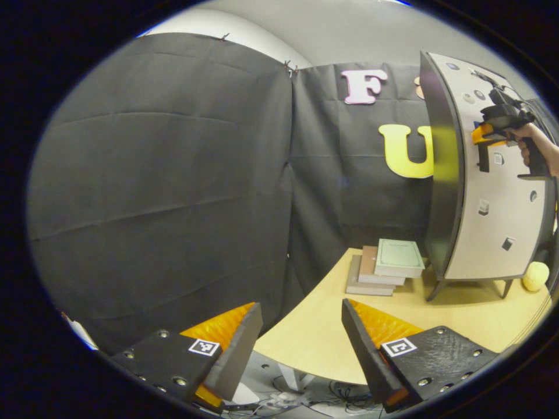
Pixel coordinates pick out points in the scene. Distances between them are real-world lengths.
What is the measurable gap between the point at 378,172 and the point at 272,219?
0.613 metres

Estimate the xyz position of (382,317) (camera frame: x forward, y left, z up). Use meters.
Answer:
(0.095, -0.070, -0.088)

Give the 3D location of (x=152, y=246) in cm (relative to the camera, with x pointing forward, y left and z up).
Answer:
(54.6, 46.4, -14.6)

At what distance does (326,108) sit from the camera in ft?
3.094

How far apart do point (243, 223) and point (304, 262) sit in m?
0.530

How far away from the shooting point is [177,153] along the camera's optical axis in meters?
0.597

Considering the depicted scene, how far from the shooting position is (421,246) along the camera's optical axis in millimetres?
741

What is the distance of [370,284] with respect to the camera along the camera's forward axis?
1.834 ft

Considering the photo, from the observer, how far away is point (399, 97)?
705 mm

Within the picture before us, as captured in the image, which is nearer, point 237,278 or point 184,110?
point 184,110

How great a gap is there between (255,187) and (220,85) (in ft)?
2.004

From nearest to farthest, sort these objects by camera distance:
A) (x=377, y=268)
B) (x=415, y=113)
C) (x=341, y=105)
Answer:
(x=377, y=268) < (x=415, y=113) < (x=341, y=105)

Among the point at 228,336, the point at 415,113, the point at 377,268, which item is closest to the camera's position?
the point at 228,336

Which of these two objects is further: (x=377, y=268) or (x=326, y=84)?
(x=326, y=84)

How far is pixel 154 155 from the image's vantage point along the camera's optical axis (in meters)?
0.530

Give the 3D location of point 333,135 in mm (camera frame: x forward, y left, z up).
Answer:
(939, -296, 480)

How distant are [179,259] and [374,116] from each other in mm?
1226

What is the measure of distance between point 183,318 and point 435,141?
4.370ft

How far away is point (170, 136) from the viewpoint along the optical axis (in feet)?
1.849

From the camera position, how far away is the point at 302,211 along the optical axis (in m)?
1.043

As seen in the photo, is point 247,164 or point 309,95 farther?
point 309,95

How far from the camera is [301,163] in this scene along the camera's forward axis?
101.4cm

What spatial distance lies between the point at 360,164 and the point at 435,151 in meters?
0.417
